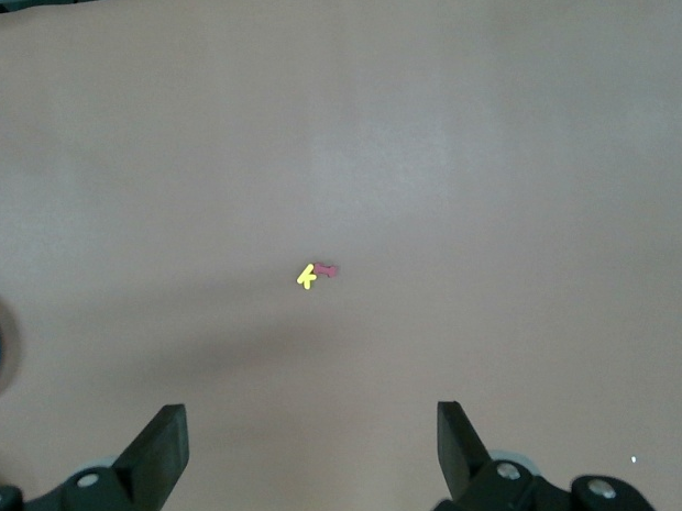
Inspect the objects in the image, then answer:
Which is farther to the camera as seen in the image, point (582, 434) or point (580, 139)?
point (582, 434)

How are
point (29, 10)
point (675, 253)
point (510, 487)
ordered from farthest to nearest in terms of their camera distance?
1. point (675, 253)
2. point (29, 10)
3. point (510, 487)

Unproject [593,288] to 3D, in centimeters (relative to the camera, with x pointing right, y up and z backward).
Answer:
(38.5, -5.0, -64.5)

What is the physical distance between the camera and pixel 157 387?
637 mm

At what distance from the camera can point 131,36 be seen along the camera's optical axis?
1.926 ft

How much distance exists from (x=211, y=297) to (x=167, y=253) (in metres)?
0.09

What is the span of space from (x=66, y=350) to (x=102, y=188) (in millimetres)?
247

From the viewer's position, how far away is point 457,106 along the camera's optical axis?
0.61 metres

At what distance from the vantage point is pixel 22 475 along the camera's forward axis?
643 millimetres

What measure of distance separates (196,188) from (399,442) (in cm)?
49.1

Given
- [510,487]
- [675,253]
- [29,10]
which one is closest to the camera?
[510,487]

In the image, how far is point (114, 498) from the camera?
96 mm

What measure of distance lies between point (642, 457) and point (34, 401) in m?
0.95

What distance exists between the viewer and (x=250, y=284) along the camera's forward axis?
0.63 m

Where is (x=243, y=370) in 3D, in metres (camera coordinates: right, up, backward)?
(-0.146, -0.174, -0.639)

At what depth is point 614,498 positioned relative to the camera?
3.60 inches

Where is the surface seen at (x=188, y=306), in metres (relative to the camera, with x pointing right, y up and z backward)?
(-0.225, -0.075, -0.627)

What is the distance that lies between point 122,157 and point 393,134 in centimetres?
38.8

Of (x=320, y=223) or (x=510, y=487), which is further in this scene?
(x=320, y=223)

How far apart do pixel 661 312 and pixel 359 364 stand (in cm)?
47.5

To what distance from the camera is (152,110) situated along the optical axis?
0.60 meters

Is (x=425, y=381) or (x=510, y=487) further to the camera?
(x=425, y=381)

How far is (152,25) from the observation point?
587 millimetres
